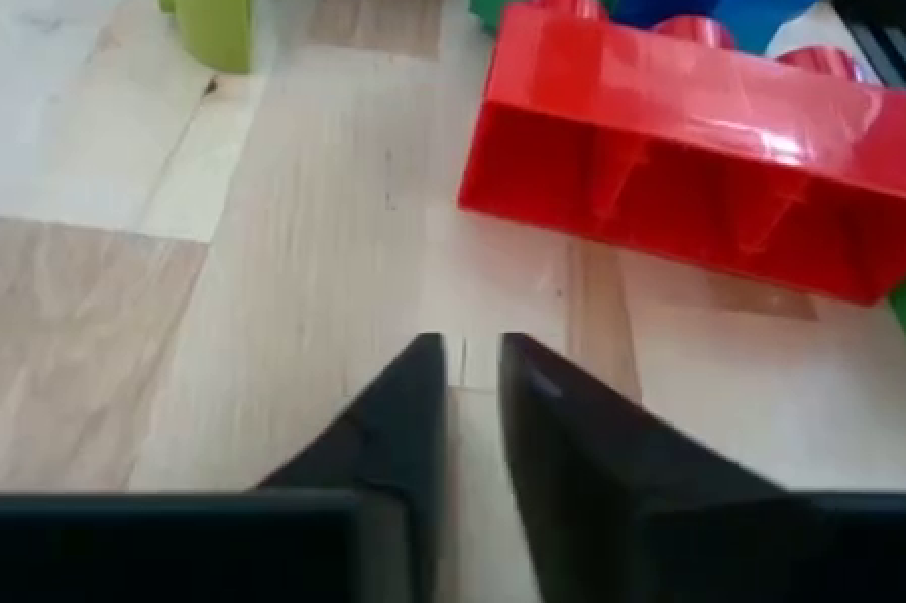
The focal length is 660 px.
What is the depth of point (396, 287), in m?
0.133
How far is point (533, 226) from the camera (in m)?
0.148
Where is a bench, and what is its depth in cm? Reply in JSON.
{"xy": [73, 325], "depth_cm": 11.8}
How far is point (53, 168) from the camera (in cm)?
14.1
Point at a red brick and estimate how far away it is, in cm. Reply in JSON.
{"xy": [699, 122], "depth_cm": 12.8}
